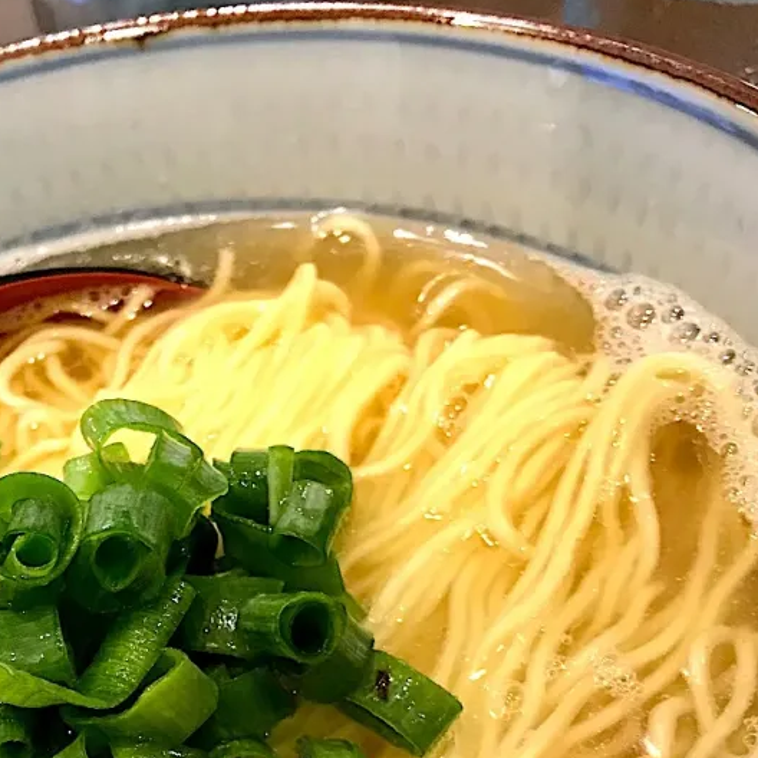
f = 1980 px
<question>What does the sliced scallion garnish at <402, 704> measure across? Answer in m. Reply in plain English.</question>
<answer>It measures about 0.010 m.</answer>
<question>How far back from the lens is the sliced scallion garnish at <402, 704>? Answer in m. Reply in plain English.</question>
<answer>That's 0.259 m.</answer>
